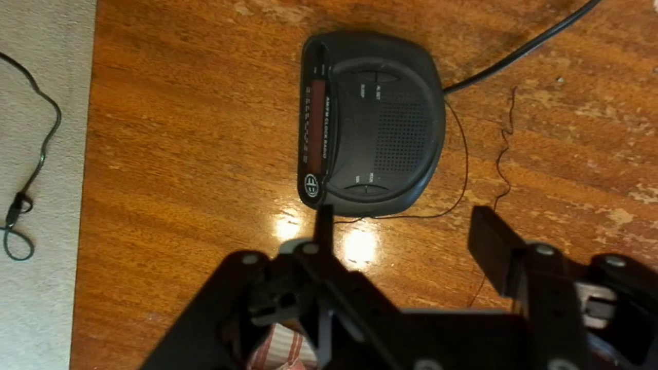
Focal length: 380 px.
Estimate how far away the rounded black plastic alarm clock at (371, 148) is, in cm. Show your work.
Physical size ≈ 13.5 cm
Opposite edges: (369, 216), (375, 33)
Apparent size = √((375 − 369)² + (216 − 33)²) = 183 px
Depth = focal length × physical size / apparent size = 380 × 13.5 / 183 = 28.0 cm
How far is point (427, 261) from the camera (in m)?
0.346
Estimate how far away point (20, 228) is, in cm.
124.5
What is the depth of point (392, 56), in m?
0.253
